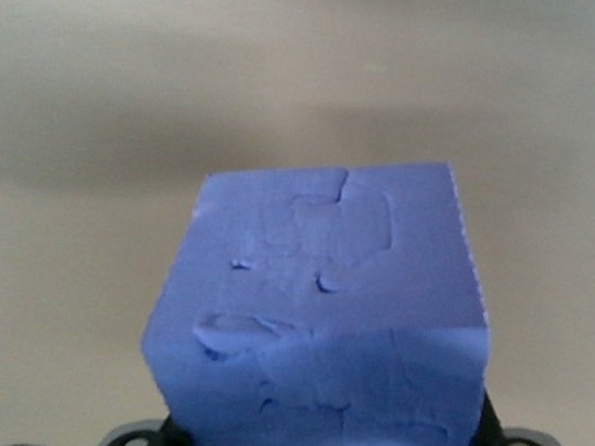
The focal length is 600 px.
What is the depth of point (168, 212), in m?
0.26
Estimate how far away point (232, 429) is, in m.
0.12
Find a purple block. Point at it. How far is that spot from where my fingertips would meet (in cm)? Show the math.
Where the fingertips would meet: pixel (341, 410), depth ≈ 16.4 cm
Purple block: pixel (317, 334), depth ≈ 10.8 cm
Ahead = object depth - fingertip depth = 10.8 - 16.4 = -5.6 cm
Right of the fingertips ≈ -0.1 cm
Down from the fingertips ≈ -3.5 cm
Total distance = √(ahead² + right² + down²) = √((-5.6)² + (-0.1)² + (-3.5)²) = 6.6 cm
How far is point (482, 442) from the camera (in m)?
0.12
